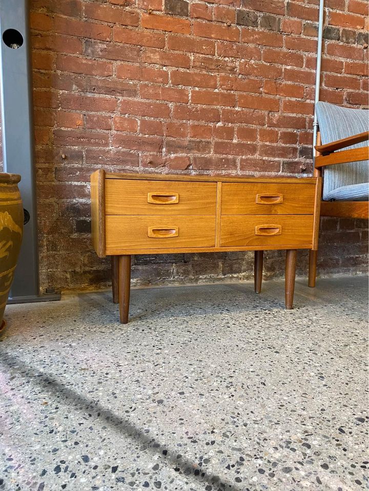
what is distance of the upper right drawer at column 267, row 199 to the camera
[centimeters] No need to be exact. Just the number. 154
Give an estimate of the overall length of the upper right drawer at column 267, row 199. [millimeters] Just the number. 310
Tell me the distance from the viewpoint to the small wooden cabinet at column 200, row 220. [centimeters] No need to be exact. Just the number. 148
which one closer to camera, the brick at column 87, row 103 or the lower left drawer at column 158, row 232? lower left drawer
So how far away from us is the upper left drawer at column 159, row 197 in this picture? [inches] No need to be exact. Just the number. 56
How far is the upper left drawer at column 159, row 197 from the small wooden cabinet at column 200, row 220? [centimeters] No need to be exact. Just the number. 15
